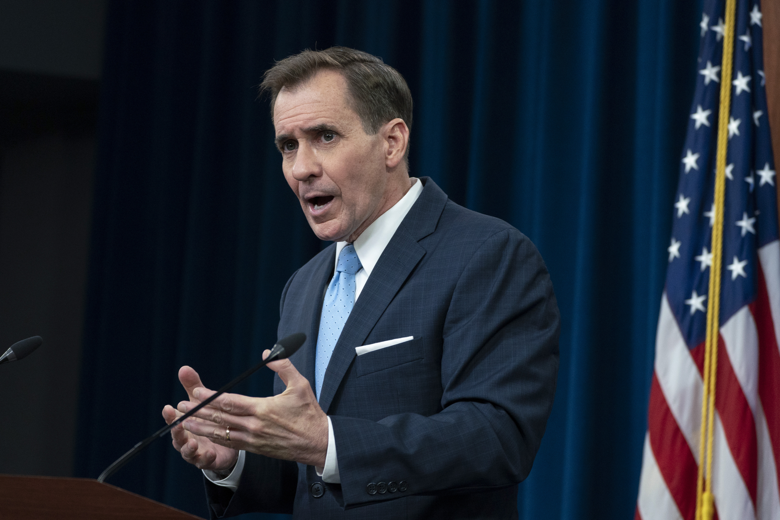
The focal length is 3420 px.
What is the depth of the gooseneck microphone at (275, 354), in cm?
428.8
